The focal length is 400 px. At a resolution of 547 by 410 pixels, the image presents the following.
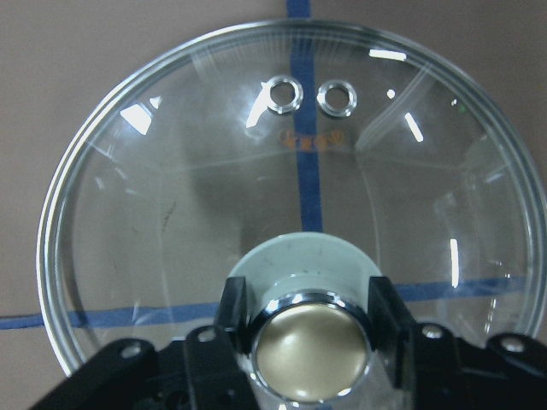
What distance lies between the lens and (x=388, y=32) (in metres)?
0.172

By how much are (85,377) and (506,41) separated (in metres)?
0.200

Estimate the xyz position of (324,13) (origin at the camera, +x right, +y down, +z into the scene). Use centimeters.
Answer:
(1.9, -8.1, 17.0)

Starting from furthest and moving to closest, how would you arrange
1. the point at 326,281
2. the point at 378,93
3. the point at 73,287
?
the point at 73,287 > the point at 378,93 > the point at 326,281

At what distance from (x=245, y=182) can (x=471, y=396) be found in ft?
0.434

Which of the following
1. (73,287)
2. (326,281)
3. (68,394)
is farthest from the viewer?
(73,287)

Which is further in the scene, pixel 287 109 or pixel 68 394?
pixel 287 109

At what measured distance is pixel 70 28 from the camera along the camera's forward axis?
17.1cm

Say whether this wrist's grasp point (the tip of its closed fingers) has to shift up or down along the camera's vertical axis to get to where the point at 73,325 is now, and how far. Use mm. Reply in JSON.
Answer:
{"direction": "down", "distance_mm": 26}

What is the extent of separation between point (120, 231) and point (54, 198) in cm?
3.4

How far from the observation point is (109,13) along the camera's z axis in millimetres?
170

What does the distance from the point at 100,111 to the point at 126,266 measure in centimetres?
7.6

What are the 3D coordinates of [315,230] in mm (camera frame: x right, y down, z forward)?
(17, 13, 196)

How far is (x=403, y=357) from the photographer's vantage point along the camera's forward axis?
0.114 m

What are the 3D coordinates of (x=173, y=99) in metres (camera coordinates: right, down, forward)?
(-0.048, -0.047, 0.179)

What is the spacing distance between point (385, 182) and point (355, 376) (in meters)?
0.092

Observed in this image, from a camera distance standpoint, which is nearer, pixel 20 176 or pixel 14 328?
pixel 20 176

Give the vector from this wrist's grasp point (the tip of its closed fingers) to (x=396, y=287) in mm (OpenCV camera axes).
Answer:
(48, 4, 46)

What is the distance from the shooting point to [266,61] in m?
0.175

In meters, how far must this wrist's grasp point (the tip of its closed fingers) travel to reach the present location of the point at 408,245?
0.068

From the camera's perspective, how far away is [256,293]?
0.147 meters

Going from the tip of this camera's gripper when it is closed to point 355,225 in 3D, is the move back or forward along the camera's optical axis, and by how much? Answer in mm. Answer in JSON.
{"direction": "forward", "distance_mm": 37}

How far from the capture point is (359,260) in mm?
157

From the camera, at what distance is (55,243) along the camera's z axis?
196mm

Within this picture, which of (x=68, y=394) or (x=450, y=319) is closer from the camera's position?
(x=68, y=394)

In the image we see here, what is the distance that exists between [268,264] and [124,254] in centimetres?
8.7

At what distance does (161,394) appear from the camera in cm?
10.0
